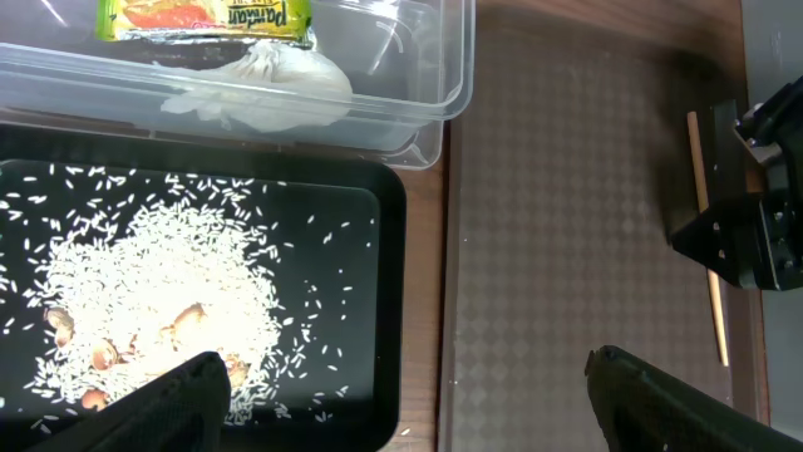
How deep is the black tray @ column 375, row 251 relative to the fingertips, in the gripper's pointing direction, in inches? 7.7 inches
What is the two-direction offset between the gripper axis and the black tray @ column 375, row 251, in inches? left: 0.8 inches, down: 3.1 inches
